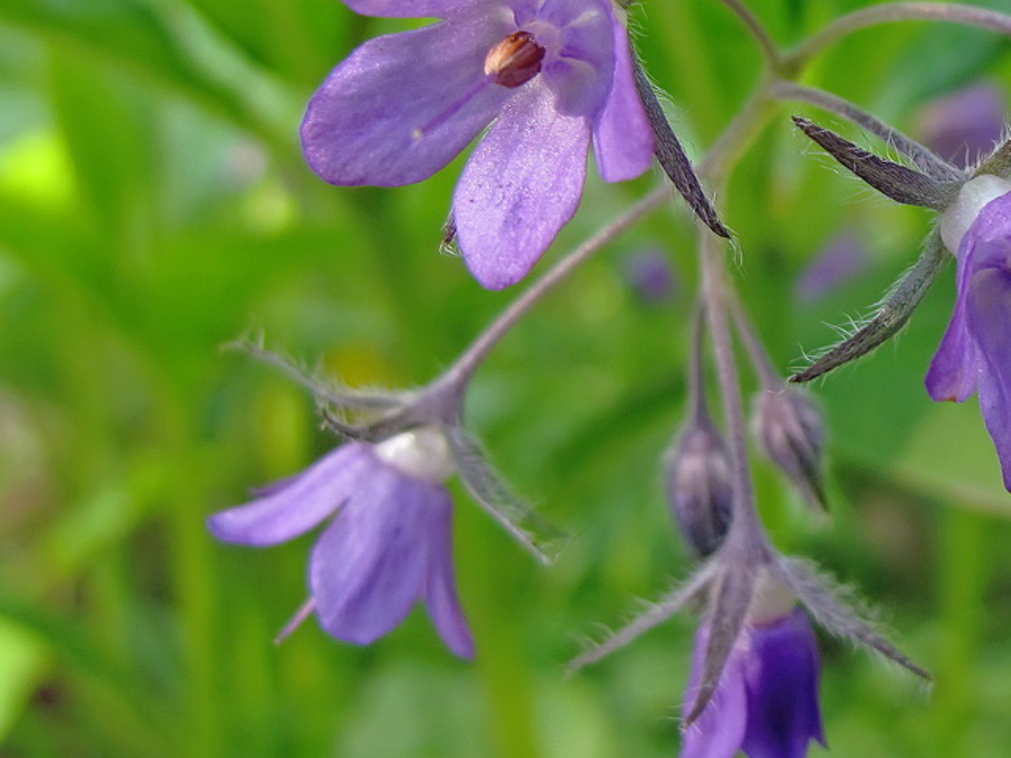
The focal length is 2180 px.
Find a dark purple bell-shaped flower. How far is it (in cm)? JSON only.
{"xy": [368, 533], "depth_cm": 9.9}
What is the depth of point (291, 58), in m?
0.13
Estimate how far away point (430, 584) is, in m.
0.10
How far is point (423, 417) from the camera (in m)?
0.10
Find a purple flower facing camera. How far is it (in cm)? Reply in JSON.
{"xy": [480, 71], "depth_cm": 9.0}
